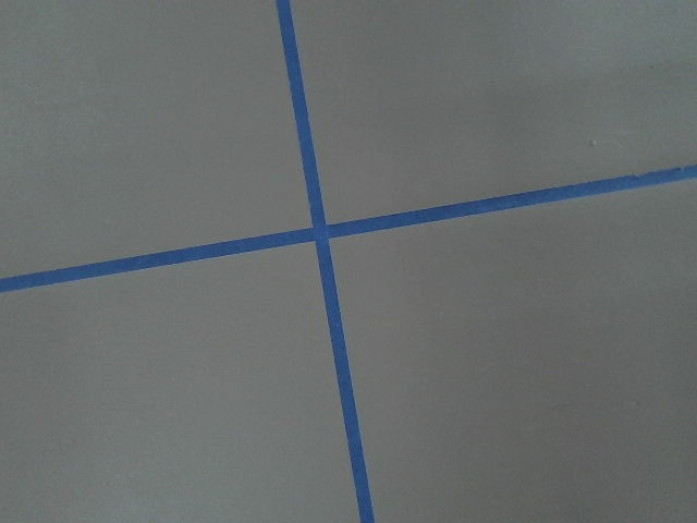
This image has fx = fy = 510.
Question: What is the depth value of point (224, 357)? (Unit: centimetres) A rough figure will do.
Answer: It's 37 centimetres away.

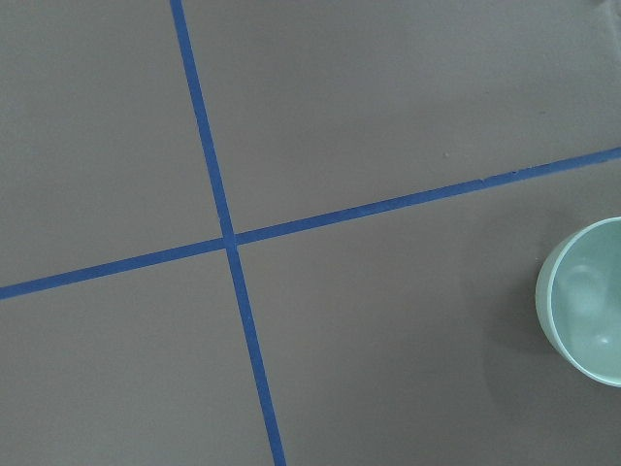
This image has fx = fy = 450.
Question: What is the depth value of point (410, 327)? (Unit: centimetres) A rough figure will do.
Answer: It's 40 centimetres away.

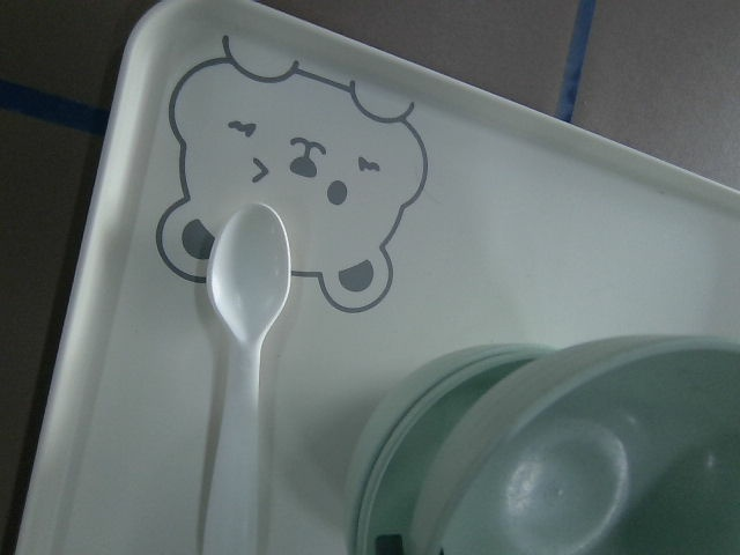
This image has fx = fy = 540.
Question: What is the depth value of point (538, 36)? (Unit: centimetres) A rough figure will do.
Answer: It's 27 centimetres away.

